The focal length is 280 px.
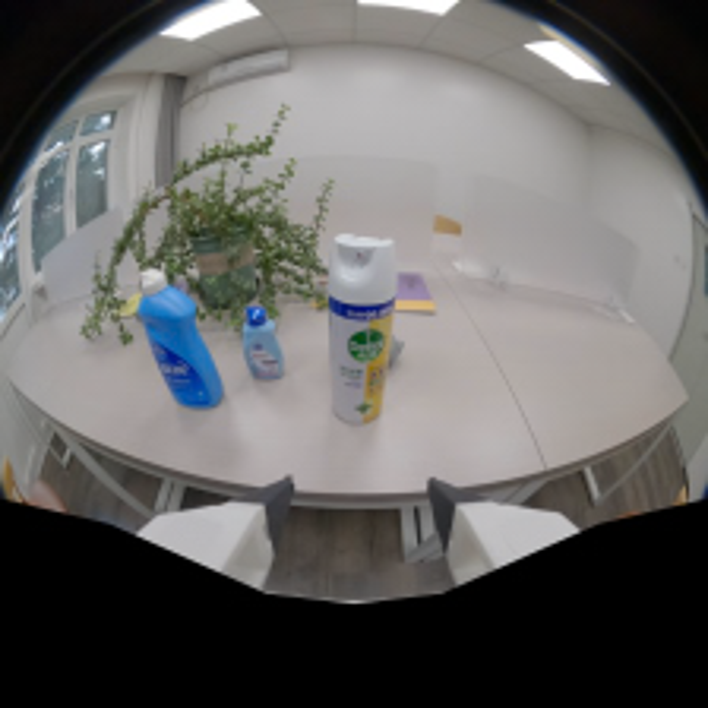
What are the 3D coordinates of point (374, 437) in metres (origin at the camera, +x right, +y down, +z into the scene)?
(0.024, 0.098, 0.321)

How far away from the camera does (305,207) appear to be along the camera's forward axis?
58.3 cm

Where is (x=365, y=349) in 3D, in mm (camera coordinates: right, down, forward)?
(10, -6, 264)

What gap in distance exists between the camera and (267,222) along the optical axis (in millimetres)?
471

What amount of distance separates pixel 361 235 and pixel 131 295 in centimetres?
73.2

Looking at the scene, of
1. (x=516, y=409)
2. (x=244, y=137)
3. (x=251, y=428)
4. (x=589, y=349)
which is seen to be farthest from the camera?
(x=244, y=137)

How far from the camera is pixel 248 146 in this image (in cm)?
44.5

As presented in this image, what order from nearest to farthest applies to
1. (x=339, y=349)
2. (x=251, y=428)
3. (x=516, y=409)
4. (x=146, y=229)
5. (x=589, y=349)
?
(x=339, y=349) → (x=251, y=428) → (x=516, y=409) → (x=589, y=349) → (x=146, y=229)

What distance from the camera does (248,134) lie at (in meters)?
0.751

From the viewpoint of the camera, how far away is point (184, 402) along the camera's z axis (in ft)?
1.082

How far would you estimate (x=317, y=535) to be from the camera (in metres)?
0.842

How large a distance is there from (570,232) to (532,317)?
389mm

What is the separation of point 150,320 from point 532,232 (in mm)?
907

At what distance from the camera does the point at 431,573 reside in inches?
28.35

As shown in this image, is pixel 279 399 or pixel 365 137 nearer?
pixel 279 399

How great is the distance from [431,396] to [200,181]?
72.3 cm

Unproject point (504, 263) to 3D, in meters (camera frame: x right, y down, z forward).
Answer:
(0.445, -0.273, 0.701)

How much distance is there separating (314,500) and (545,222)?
0.894 metres

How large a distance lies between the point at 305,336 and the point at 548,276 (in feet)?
2.578

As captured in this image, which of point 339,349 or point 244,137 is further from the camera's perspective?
point 244,137

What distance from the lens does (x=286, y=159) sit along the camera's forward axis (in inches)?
19.98

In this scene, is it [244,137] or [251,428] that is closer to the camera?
[251,428]

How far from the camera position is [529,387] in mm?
390
